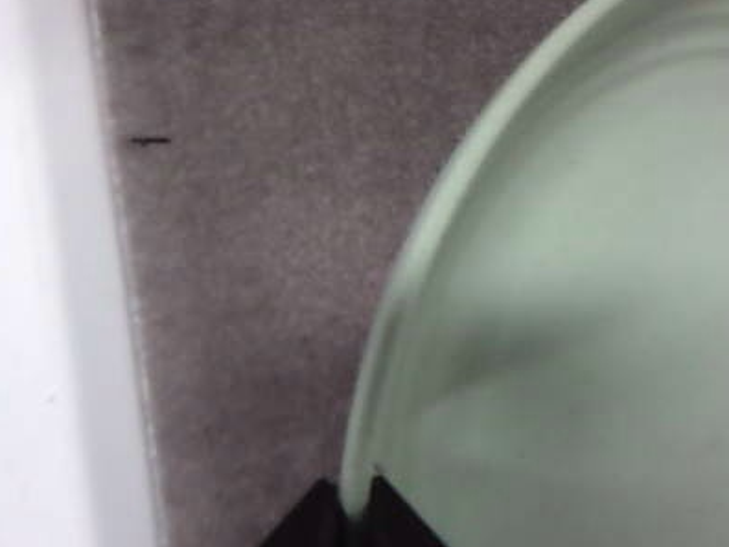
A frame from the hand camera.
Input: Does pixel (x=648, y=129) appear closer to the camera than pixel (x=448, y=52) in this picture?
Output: yes
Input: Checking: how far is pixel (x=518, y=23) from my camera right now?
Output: About 8in.
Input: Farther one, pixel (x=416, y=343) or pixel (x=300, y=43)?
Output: That would be pixel (x=300, y=43).
